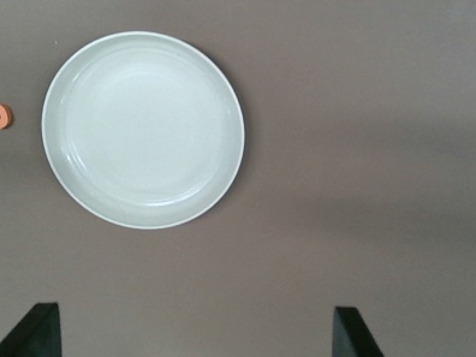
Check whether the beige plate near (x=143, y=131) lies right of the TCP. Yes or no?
no
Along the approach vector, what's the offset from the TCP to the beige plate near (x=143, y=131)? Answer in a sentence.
The remaining forward travel before the fingers are even with the beige plate near (x=143, y=131) is 319 millimeters.
